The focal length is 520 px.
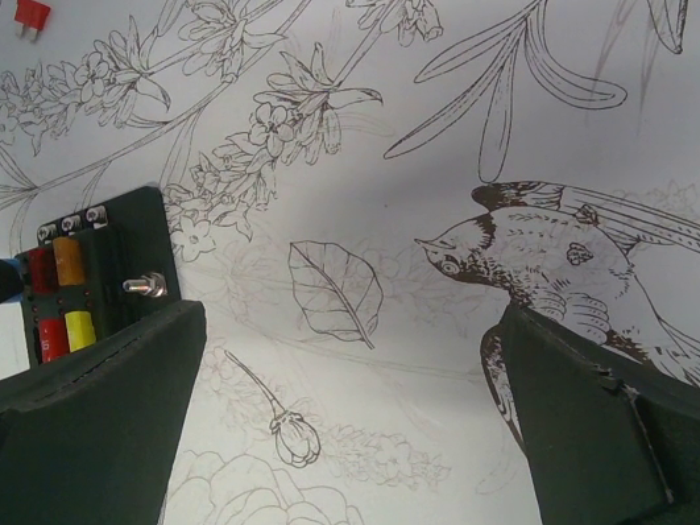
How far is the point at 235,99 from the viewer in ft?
0.70

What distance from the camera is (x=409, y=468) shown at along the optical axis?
18.5 centimetres

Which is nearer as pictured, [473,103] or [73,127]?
[473,103]

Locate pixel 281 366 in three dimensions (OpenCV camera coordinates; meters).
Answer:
(-0.027, 0.040, 0.204)

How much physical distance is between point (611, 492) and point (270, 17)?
200 millimetres

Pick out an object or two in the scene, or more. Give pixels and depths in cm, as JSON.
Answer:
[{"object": "box", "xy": [139, 242], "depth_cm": 22.5}, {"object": "loose red fuse", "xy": [30, 13], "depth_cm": 25.3}]

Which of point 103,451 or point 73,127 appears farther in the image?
point 73,127

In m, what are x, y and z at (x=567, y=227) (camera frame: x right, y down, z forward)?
(0.071, -0.011, 0.168)

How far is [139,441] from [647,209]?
0.513 ft

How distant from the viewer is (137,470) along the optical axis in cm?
10.7

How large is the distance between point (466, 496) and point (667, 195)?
119 mm

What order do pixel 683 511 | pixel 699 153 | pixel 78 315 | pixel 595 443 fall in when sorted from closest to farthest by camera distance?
pixel 683 511 < pixel 595 443 < pixel 699 153 < pixel 78 315

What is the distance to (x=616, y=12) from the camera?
0.16m

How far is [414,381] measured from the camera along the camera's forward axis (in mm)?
185

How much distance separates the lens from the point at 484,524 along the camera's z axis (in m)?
0.18

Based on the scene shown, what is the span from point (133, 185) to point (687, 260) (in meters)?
0.22

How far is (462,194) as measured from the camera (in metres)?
0.18

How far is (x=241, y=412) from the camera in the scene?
21.0cm
